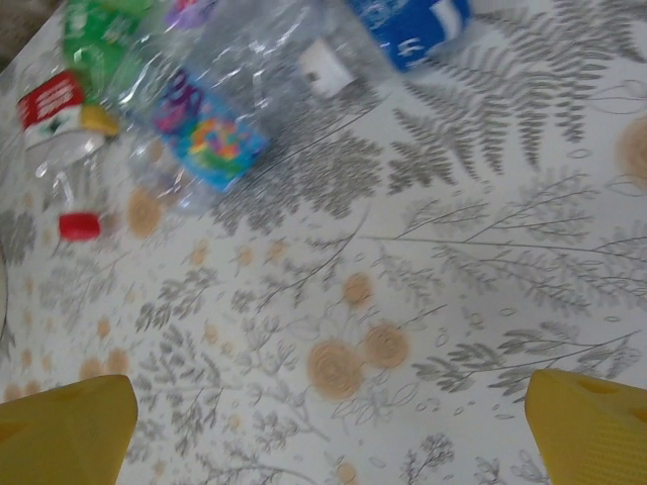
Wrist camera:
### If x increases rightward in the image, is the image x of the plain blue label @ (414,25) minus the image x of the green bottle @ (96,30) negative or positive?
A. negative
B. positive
B.

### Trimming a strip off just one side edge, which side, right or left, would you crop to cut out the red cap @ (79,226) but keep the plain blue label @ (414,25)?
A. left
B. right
A.

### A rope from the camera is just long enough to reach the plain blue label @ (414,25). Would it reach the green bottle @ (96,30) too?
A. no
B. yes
A.

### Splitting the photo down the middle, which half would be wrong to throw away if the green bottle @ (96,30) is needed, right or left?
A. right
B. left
B.

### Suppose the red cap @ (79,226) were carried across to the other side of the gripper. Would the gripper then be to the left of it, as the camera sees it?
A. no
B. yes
B.

